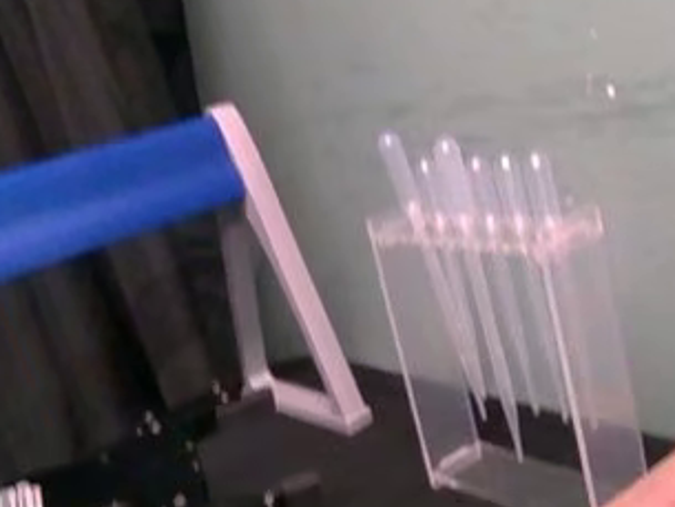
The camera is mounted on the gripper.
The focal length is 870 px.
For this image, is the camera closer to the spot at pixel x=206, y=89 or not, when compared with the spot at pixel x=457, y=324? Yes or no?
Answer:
No
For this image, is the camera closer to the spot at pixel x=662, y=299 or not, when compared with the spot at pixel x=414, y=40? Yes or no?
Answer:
Yes
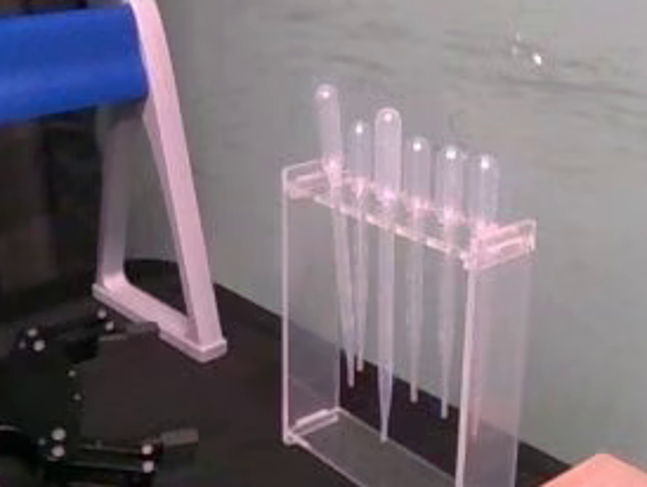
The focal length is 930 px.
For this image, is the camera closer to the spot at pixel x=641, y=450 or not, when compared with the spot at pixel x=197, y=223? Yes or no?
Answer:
No
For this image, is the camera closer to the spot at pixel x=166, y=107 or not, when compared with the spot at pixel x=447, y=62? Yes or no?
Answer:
Yes
